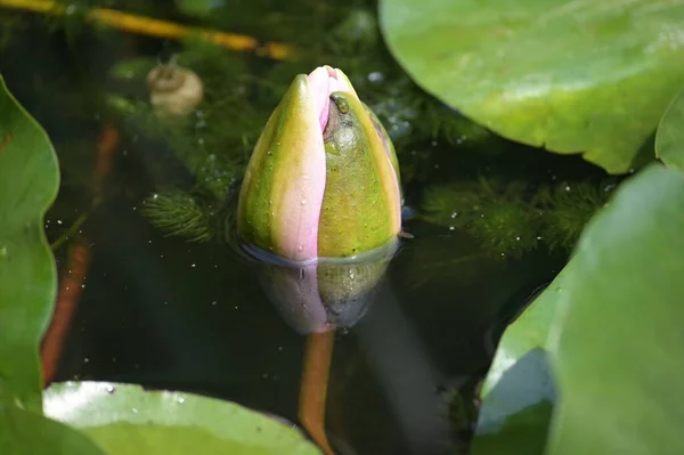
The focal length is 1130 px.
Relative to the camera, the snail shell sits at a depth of 27.1 centimeters.
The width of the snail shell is 1.3 centimeters.
